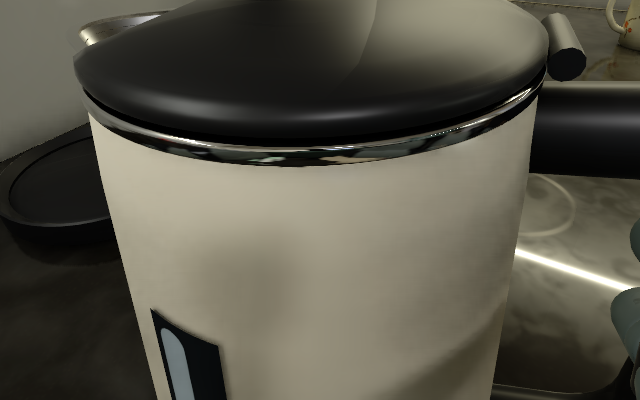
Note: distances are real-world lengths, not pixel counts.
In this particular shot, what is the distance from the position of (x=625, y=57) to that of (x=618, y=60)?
21 millimetres

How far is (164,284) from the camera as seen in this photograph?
9.9 cm

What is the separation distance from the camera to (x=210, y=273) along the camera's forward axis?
0.088m

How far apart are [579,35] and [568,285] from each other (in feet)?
2.061

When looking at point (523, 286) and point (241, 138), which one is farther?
point (523, 286)

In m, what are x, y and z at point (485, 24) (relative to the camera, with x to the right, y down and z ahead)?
(0.036, -0.038, 0.092)

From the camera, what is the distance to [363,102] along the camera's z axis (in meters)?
0.069

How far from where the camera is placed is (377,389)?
10.5cm

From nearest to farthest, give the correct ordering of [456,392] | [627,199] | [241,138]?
1. [241,138]
2. [456,392]
3. [627,199]

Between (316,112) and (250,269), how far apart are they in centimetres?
3.5

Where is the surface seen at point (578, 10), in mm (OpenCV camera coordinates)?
(530, -388, 871)

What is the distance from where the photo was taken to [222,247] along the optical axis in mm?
84

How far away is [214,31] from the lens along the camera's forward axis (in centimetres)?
8.8

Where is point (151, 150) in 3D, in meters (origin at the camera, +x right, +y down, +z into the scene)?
(-0.032, -0.009, 0.080)

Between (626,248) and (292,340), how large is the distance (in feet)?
1.089

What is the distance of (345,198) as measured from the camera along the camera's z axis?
76mm

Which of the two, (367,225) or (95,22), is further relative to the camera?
(95,22)

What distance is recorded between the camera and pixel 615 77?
58.8 centimetres

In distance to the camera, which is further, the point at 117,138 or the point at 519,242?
the point at 519,242

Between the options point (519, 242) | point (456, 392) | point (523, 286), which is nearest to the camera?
point (456, 392)

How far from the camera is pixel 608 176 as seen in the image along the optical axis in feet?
0.346

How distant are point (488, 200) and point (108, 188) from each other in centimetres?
8.7
